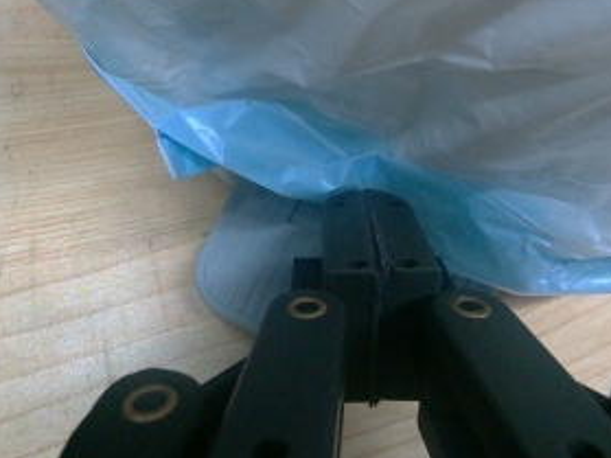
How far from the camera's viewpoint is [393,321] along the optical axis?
8.0cm

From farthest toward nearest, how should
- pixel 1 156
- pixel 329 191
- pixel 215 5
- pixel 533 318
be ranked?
pixel 1 156 → pixel 533 318 → pixel 329 191 → pixel 215 5

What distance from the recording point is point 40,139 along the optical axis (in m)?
0.148

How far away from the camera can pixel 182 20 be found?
3.31 inches

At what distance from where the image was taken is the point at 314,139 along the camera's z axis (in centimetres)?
10.4

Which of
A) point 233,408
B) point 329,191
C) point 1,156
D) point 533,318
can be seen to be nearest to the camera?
point 233,408

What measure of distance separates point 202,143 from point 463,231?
58 millimetres

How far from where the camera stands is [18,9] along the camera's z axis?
180 millimetres

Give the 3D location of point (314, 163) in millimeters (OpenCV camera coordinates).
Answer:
(2, -13, 95)

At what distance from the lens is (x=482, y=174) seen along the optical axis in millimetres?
94

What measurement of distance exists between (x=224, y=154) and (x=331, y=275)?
0.041m

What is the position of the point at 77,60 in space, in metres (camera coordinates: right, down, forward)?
(-0.080, -0.059, 0.167)

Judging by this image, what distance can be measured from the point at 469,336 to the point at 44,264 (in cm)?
11.0

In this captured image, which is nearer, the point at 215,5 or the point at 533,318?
the point at 215,5

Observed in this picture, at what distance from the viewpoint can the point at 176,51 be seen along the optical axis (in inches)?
3.58

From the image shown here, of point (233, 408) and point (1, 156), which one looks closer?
point (233, 408)

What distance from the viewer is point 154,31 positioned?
0.088 meters

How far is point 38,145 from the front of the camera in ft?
0.482

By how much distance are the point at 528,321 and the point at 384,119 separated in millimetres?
66

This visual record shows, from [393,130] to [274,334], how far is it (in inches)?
2.00

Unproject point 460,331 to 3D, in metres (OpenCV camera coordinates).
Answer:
(0.022, 0.014, 0.066)

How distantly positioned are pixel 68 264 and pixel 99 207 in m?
0.018

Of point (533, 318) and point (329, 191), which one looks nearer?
point (329, 191)
